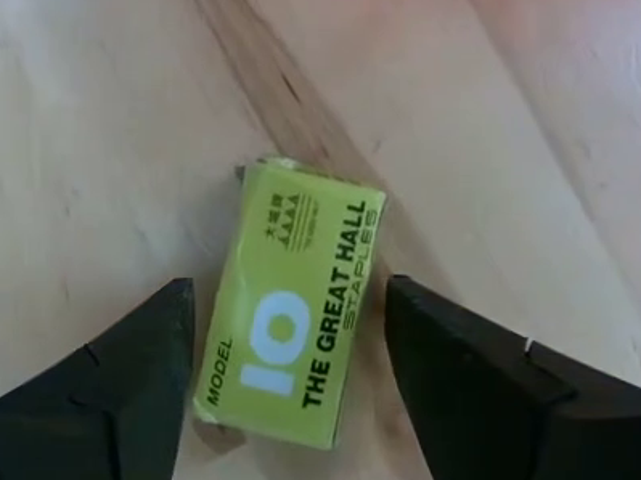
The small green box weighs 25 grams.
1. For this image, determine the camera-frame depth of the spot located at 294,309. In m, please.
0.105
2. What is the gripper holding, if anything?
Nothing; its jaws are open
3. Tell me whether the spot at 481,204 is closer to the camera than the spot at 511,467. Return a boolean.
false
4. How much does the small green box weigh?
25 grams
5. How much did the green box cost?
The photo doesn't show a price, so I can't tell what it cost.
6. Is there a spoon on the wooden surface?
No, there's no spoon
